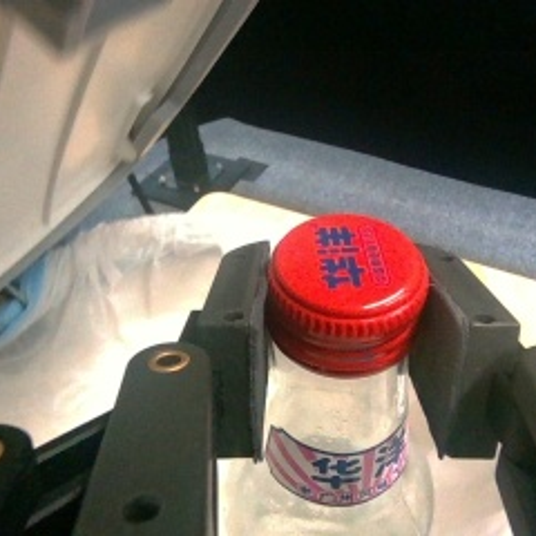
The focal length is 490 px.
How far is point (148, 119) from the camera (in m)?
0.188
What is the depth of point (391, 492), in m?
0.108
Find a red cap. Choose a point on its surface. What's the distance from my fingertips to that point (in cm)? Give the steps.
Where the fingertips would meet: at (333, 300), depth ≈ 11.4 cm
Red cap: at (349, 278), depth ≈ 8.8 cm
Ahead = object depth − fingertip depth = 8.8 − 11.4 = -2.6 cm
Right of the fingertips ≈ 0.1 cm
Down from the fingertips ≈ -0.6 cm
Distance = √(ahead² + right² + down²) = √((-2.6)² + 0.1² + (-0.6)²) = 2.7 cm
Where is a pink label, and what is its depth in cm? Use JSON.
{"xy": [336, 479], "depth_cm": 9.7}
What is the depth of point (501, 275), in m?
0.513
